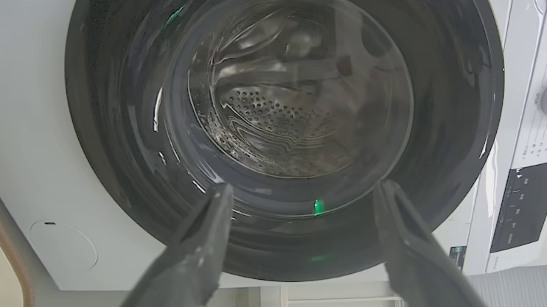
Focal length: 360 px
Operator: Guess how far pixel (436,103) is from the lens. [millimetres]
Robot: around 408 mm
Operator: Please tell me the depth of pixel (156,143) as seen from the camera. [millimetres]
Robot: around 476 mm
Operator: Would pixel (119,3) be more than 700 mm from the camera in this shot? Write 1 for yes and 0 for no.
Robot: 0
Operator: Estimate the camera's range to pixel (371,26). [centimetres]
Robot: around 40.7 cm
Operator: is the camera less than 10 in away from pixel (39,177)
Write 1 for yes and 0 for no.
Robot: 0
